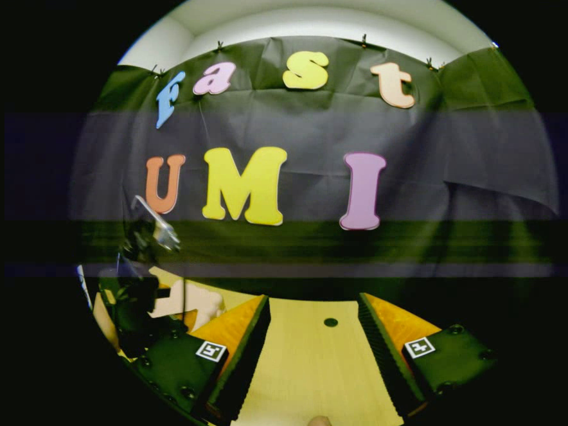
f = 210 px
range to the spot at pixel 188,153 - 887 millimeters
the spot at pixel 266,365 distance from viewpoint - 475 millimeters
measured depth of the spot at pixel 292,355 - 522 millimeters
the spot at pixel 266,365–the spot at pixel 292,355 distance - 96 millimeters
